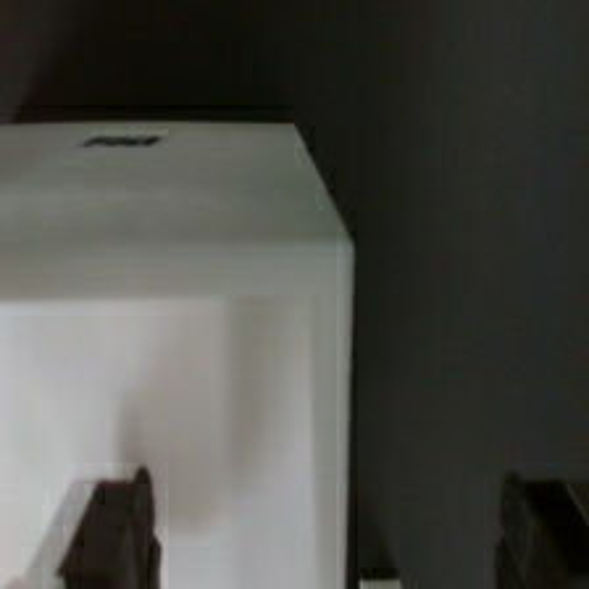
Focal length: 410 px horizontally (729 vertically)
Query: In three-dimensional space, how far apart are the spot at (x=519, y=145) and the spot at (x=464, y=324)?
Result: ~50 millimetres
Query: Distance from camera to the spot at (x=519, y=145): does it exceed 400 millimetres? True or false?
Result: false
Query: Looking at this photo, what's the depth of the spot at (x=490, y=93)?
Result: ~178 millimetres
Query: distance camera the spot at (x=464, y=324)
Result: ~193 millimetres
